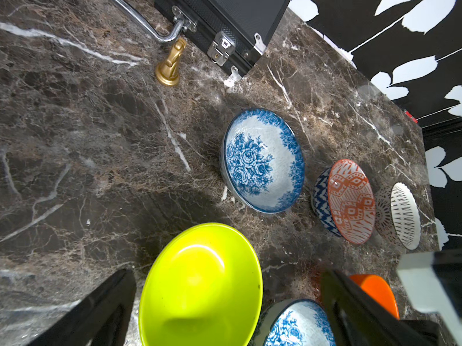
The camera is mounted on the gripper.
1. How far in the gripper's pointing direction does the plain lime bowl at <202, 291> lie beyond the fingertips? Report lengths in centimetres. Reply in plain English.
To be level with the plain lime bowl at <202, 291>, the gripper must still advance 6.6 cm.
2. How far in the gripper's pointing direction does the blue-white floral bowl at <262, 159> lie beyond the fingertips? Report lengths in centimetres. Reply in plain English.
To be level with the blue-white floral bowl at <262, 159>, the gripper must still advance 18.5 cm.
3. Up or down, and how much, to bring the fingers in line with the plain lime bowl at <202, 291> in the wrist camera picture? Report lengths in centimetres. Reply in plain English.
Aligning the fingers with the plain lime bowl at <202, 291>, as seen in the wrist camera, takes a vertical move of 11.3 cm down.
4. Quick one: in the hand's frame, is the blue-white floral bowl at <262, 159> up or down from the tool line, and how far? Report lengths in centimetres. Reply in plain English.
The up/down move of the end effector in its own frame that lines it up with the blue-white floral bowl at <262, 159> is 2.5 cm down.
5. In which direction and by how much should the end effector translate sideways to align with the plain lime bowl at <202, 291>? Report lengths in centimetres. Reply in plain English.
The side-to-side move that centers the gripper on the plain lime bowl at <202, 291> is 2.6 cm to the left.
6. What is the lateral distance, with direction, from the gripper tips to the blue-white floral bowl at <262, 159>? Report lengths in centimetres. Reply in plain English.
The left/right gap between the gripper fingers and the blue-white floral bowl at <262, 159> measures 4.9 cm to the right.
